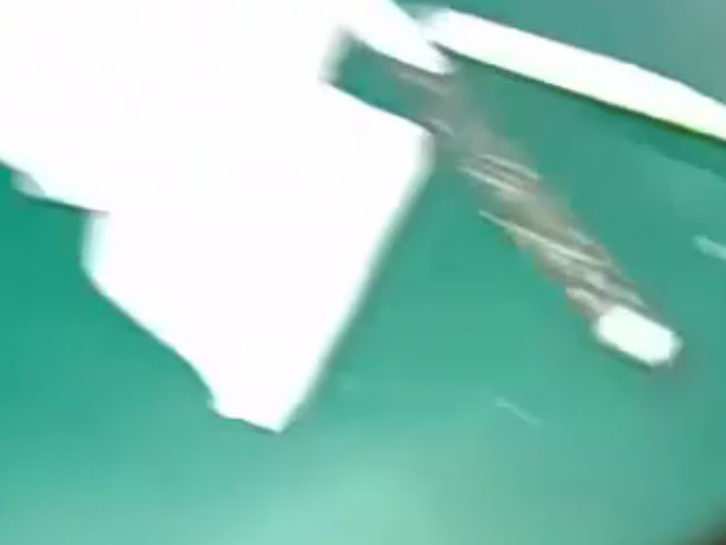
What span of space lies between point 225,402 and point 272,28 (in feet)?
0.335

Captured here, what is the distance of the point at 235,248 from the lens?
0.349 m

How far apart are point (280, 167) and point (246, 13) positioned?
1.85 inches

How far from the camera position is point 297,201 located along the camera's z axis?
351 mm

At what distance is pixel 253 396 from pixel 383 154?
69 mm

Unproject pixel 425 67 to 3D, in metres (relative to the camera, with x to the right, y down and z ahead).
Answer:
(0.017, -0.055, 0.360)

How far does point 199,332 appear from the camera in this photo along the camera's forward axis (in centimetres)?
34.3

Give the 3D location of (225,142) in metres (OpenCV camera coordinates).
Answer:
(-0.035, -0.034, 0.356)

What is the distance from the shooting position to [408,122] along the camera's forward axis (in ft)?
1.160

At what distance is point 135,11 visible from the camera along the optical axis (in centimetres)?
36.7

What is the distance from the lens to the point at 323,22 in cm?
36.8

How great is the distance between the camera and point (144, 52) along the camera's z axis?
0.363 metres

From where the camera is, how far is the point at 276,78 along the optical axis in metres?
0.361

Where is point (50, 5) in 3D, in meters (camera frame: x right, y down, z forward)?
(-0.082, -0.071, 0.364)

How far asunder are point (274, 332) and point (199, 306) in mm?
20

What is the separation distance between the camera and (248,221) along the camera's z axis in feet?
1.152
